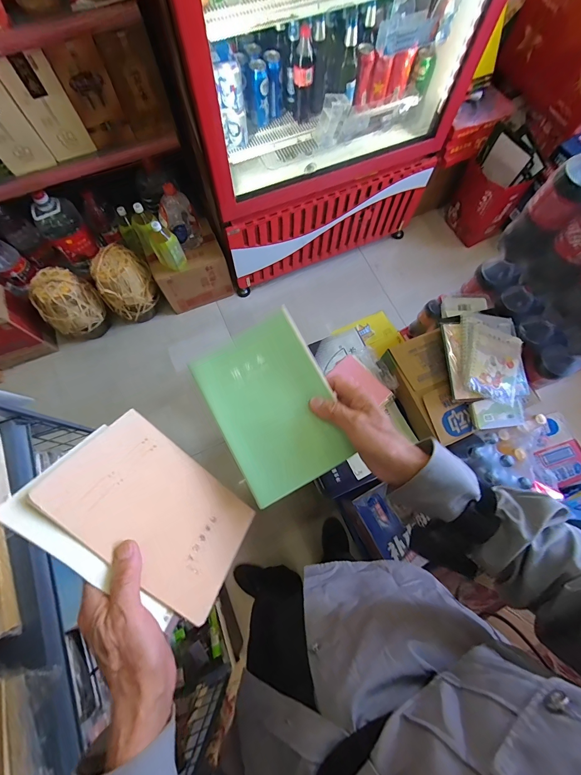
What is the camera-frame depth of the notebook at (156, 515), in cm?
35.4
